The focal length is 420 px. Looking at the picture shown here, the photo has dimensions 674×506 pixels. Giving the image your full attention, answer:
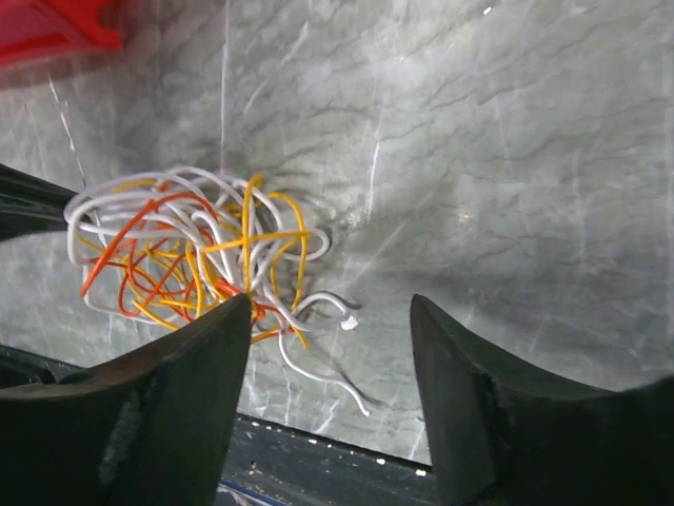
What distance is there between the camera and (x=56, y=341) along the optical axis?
1.151 ft

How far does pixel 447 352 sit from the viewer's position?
0.301 feet

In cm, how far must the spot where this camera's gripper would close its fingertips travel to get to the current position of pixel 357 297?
3.3

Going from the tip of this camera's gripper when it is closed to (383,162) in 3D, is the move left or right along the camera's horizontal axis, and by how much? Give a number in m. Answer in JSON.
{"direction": "right", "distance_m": 0.020}

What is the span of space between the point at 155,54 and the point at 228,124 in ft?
0.17

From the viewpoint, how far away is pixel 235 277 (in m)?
0.18

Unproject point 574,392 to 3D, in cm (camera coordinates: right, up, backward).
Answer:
(3.6, -2.2, -6.4)

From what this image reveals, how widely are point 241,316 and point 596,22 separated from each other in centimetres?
13.0

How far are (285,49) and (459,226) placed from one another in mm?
94

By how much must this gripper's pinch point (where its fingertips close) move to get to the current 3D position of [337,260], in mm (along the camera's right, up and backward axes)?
(2, 14, -29)

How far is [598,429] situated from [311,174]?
5.65 inches

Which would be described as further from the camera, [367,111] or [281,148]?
[281,148]

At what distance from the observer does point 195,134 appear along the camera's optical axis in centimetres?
19.4

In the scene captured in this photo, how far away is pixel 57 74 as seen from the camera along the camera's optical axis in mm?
229

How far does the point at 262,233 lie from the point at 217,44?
0.08 metres

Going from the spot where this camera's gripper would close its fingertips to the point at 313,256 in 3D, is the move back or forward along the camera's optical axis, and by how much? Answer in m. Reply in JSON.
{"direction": "forward", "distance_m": 0.034}

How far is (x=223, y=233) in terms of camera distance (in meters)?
0.18

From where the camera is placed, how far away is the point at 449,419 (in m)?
0.09

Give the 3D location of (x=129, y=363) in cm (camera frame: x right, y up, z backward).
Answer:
(-4.4, -2.3, -8.3)

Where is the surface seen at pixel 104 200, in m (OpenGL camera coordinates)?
(-0.100, 0.021, -0.170)

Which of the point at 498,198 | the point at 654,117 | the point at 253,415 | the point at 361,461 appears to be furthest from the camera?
the point at 253,415

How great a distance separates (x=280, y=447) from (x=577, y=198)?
0.680ft

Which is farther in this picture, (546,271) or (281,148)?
(281,148)

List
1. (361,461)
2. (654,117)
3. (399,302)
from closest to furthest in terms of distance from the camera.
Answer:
(654,117), (399,302), (361,461)

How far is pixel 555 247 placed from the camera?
5.29 inches

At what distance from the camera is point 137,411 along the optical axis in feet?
0.22

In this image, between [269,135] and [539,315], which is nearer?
[539,315]
